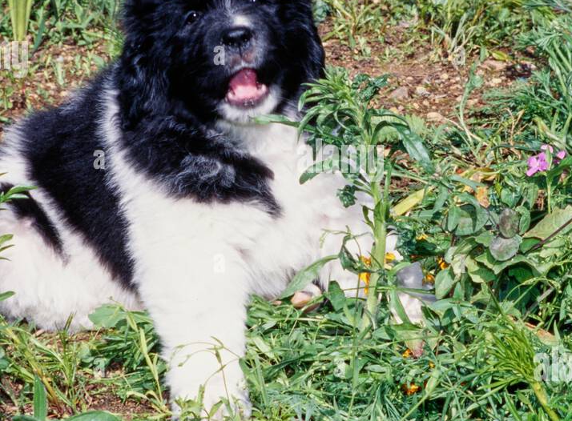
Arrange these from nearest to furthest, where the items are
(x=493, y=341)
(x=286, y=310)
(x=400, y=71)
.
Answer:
1. (x=493, y=341)
2. (x=286, y=310)
3. (x=400, y=71)

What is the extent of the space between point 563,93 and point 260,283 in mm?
1295

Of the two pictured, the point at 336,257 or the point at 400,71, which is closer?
the point at 336,257

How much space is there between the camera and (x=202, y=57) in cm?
332

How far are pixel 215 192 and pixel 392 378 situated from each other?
758 millimetres

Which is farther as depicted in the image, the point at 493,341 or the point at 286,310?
the point at 286,310

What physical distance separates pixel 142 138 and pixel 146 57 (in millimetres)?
239

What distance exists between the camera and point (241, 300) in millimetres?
3420

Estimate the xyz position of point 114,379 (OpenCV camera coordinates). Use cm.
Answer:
(-51, 51, 349)

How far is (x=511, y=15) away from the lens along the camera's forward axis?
15.7ft

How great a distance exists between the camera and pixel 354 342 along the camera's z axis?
3194mm

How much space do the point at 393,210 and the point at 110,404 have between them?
1.04 metres

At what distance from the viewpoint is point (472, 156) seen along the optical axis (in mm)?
4127

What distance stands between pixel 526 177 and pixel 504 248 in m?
0.48

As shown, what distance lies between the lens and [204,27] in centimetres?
333

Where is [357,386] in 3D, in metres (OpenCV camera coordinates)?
(0.20, 0.48, 3.16)

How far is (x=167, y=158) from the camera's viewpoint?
340cm

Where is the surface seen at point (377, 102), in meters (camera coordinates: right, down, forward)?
(0.36, -0.42, 4.50)

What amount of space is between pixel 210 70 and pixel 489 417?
1.25m

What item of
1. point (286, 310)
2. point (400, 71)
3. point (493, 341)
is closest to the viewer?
point (493, 341)

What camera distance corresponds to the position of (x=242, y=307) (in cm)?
341

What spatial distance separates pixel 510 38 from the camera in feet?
15.7

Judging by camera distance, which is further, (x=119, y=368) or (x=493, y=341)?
(x=119, y=368)
